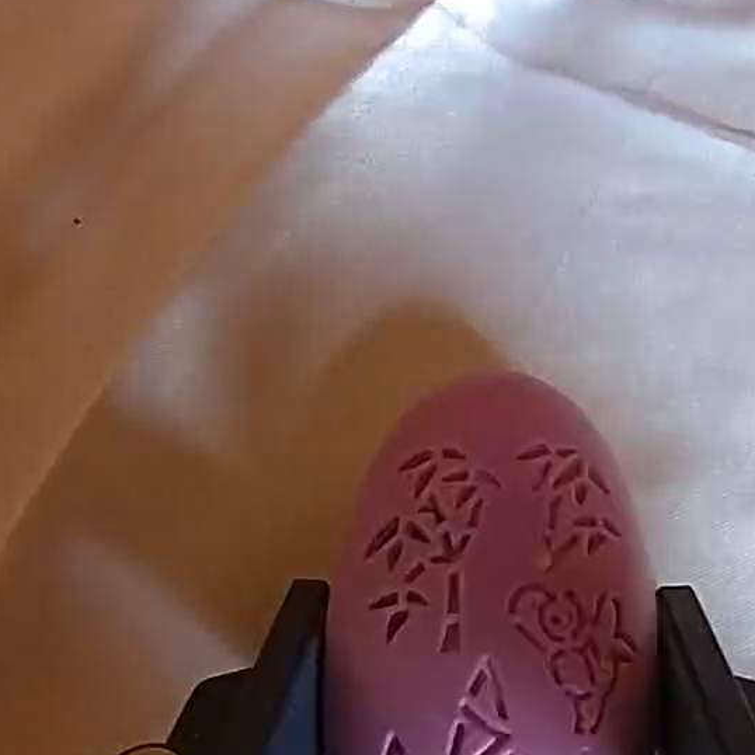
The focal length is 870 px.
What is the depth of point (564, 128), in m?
0.169
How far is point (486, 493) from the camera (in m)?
0.106
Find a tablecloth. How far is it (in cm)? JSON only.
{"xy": [651, 185], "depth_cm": 16.4}
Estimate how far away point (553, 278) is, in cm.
15.1
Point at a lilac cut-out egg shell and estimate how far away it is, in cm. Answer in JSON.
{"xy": [490, 663], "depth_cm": 9.5}
